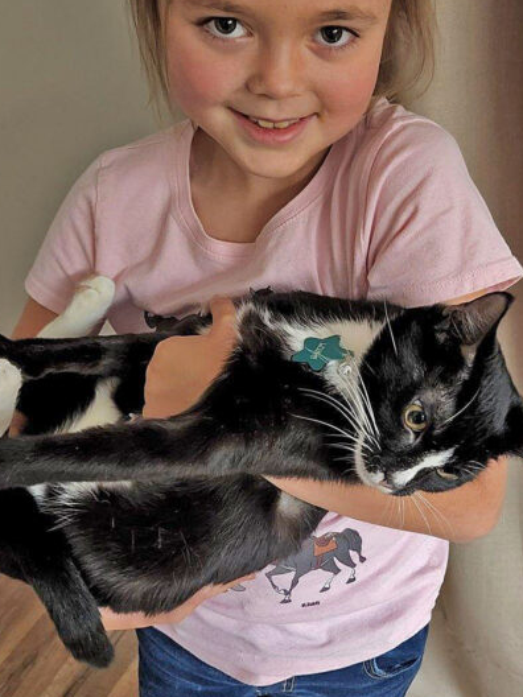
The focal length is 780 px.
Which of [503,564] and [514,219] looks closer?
[514,219]

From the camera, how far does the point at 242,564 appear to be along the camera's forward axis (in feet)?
2.37

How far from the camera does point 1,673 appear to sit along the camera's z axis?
59.2 inches

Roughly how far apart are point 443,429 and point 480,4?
444 millimetres

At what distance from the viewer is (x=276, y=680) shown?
844mm

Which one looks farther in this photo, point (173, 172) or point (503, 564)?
point (503, 564)

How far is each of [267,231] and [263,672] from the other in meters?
0.46

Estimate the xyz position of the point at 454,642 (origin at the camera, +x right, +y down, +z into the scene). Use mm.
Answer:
(315, 475, 1250)

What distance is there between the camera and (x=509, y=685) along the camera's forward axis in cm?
119

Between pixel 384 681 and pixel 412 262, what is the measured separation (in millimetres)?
526

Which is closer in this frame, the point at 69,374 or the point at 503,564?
the point at 69,374

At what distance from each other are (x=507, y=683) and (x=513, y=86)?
35.3 inches

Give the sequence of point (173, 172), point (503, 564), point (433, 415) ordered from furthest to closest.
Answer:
1. point (503, 564)
2. point (173, 172)
3. point (433, 415)

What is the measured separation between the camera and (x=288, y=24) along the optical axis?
21.1 inches

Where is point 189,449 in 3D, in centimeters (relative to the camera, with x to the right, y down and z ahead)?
(-5, 8, 61)

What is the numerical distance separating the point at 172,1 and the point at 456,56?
35 cm

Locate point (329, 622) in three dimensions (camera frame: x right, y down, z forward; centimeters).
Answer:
(7, 29, 82)

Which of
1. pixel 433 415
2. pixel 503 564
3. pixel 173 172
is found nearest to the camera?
pixel 433 415

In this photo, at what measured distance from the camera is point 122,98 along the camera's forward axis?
114 cm

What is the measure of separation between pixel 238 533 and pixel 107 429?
6.9 inches

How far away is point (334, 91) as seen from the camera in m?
0.58

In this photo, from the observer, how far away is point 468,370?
622 millimetres

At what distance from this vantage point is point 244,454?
0.61m
